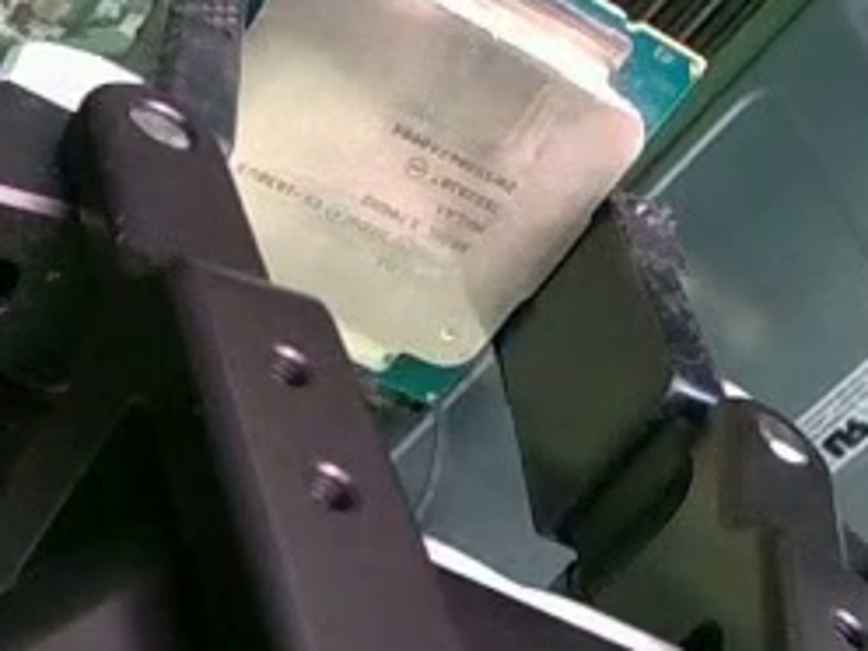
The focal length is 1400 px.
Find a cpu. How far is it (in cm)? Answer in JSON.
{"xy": [446, 148], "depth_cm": 14.3}
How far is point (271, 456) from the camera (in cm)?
7.7
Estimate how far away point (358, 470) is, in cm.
8.0
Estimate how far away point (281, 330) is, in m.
0.089
